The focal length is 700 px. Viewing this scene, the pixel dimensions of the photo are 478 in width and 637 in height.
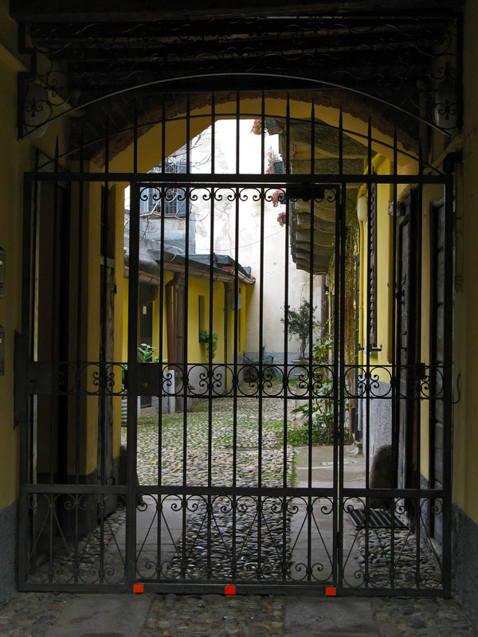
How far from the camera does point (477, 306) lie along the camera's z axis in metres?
4.03

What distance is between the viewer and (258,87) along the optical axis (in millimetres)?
4965

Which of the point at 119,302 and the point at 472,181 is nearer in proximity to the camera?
the point at 472,181

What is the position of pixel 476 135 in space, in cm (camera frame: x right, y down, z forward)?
(141, -109, 413)

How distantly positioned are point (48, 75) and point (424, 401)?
12.5 feet

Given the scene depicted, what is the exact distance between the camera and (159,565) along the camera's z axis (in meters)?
4.53

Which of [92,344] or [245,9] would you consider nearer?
[245,9]

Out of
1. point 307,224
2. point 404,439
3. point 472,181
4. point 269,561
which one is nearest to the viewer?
point 472,181

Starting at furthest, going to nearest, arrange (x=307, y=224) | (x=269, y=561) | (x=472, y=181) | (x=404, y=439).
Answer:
(x=307, y=224), (x=404, y=439), (x=269, y=561), (x=472, y=181)

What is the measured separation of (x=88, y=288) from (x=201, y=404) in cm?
1081

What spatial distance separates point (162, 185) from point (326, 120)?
8.11ft

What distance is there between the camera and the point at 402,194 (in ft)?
21.0

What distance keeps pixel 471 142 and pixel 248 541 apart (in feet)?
11.6

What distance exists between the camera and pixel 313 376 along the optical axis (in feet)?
14.6

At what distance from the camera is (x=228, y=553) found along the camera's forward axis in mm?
5348

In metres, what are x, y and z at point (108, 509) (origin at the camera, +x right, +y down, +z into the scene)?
(-1.22, 1.79, 6.52)

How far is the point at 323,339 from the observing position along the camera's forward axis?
39.0 ft

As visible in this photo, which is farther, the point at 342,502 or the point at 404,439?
the point at 404,439

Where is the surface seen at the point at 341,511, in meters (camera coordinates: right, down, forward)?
(0.65, 1.23, 4.44)

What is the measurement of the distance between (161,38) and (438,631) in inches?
161

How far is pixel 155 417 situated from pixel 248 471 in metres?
5.45

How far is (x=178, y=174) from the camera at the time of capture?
14.9 ft

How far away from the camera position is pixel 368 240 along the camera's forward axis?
24.3ft
